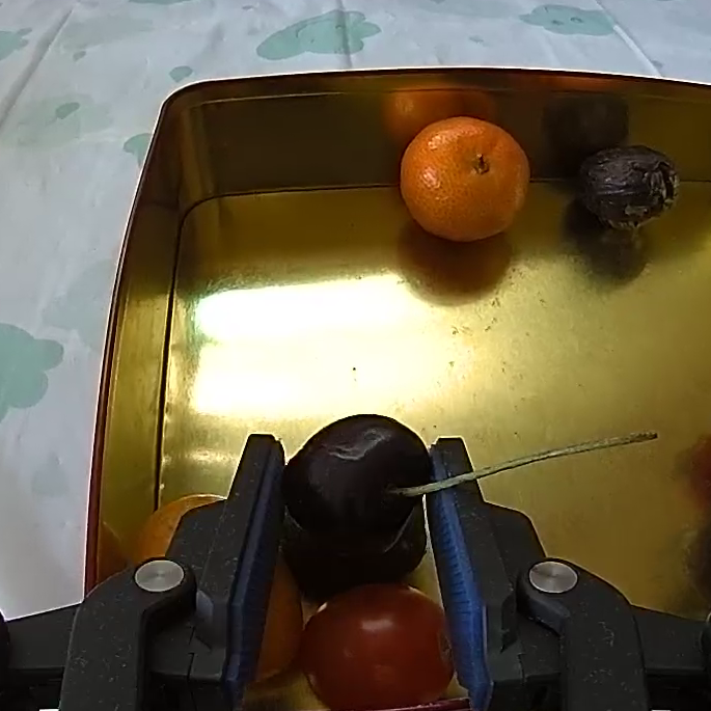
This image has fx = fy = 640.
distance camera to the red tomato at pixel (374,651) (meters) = 0.105
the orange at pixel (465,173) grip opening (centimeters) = 4.1
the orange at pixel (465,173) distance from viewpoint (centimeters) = 19.1
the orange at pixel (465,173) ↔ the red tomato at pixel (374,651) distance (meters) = 0.137
